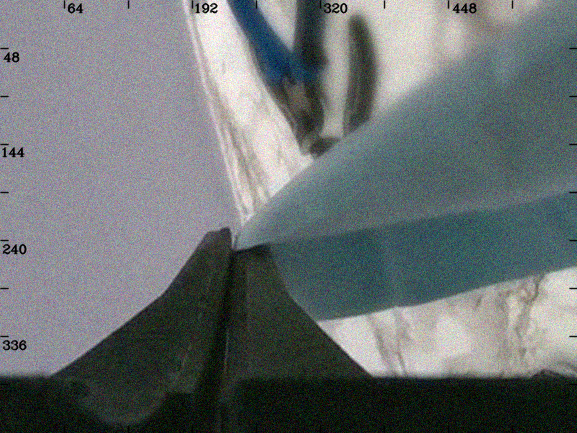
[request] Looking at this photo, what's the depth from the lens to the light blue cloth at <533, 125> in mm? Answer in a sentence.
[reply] I'd estimate 147 mm.
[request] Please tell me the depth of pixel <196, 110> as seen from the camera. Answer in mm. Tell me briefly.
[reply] Somewhere near 690 mm.
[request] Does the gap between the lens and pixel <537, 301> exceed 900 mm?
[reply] No
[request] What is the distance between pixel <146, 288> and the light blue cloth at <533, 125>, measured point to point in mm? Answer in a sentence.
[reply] It's about 600 mm.
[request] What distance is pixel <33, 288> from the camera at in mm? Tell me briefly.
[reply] Close to 643 mm.
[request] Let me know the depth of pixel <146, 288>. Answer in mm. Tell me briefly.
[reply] Depth: 713 mm.
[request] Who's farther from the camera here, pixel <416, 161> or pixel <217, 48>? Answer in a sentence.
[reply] Pixel <217, 48> sits farther back.
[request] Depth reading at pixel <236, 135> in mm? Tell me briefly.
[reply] Looks like 666 mm.
